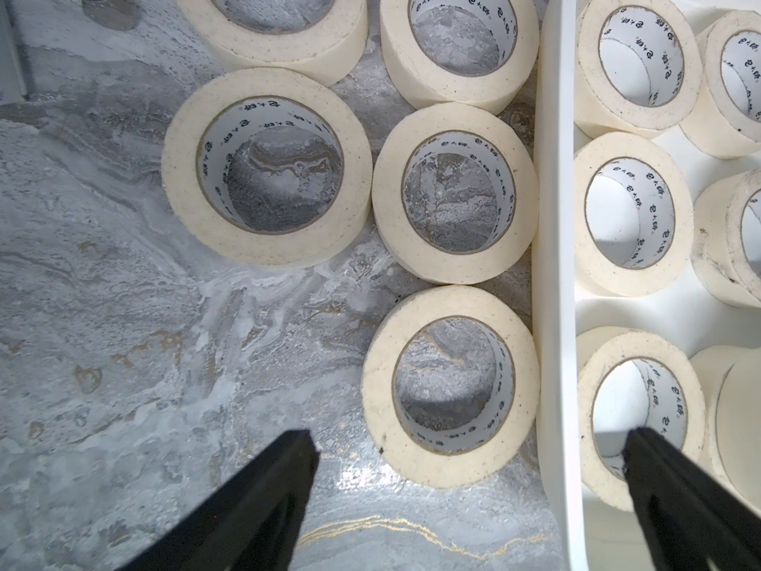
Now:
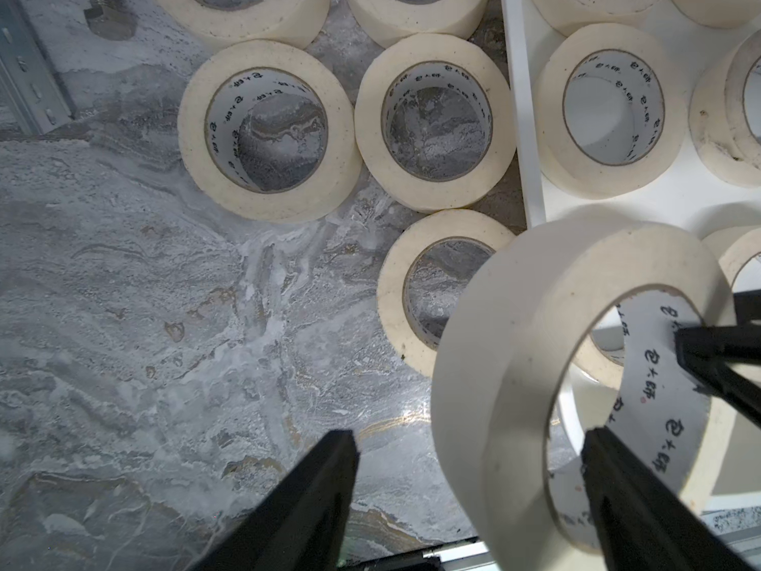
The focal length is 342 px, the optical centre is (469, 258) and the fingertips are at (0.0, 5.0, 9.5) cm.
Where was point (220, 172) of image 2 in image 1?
[204, 199]
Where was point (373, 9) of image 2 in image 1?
[413, 69]
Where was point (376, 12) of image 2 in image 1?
[416, 72]
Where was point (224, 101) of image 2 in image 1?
[228, 122]
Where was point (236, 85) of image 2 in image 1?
[247, 108]
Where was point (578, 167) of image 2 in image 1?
[593, 263]
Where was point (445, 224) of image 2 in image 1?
[452, 301]
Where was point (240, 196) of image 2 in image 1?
[223, 230]
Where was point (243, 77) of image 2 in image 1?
[257, 102]
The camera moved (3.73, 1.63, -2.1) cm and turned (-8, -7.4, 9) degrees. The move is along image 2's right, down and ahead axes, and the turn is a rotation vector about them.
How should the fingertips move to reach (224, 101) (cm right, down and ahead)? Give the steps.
Same point in image 1: (228, 122)
Lens distortion: small, but non-square pixels can throw off triangulation
Estimated depth ~ 23.7 cm
Right of the camera ~ -17.0 cm
Down from the camera ~ -10.1 cm
Offset = (right, down, depth) - fingertips = (-17.0, -10.1, 23.7) - (0.0, 5.0, 9.5) = (-17.0, -15.1, 14.2) cm
Would the fingertips close on that exact spot? no
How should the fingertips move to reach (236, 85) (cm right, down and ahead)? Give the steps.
Same point in image 1: (247, 108)
Lens distortion: small, but non-square pixels can throw off triangulation
Estimated depth ~ 23.7 cm
Right of the camera ~ -16.2 cm
Down from the camera ~ -11.2 cm
Offset = (right, down, depth) - fingertips = (-16.2, -11.2, 23.7) - (0.0, 5.0, 9.5) = (-16.2, -16.2, 14.2) cm
Would the fingertips close on that exact spot? no
